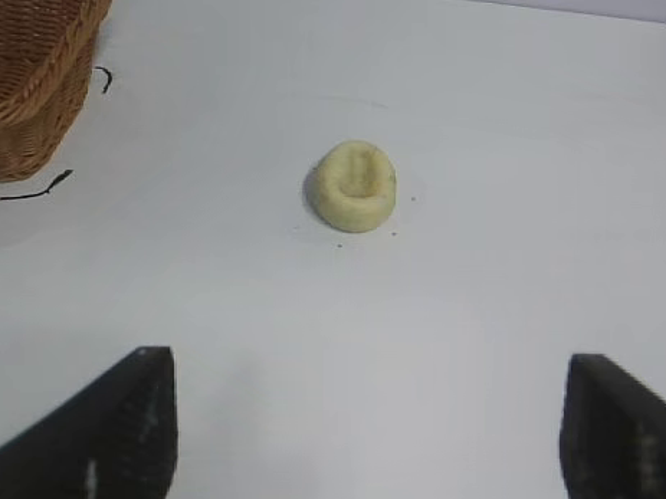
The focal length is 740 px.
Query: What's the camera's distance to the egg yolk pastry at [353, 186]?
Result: 0.474 m
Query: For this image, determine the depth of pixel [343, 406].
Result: 0.396 m
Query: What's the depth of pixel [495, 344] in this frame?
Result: 0.424 m
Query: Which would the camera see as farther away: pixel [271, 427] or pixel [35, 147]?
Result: Pixel [35, 147]
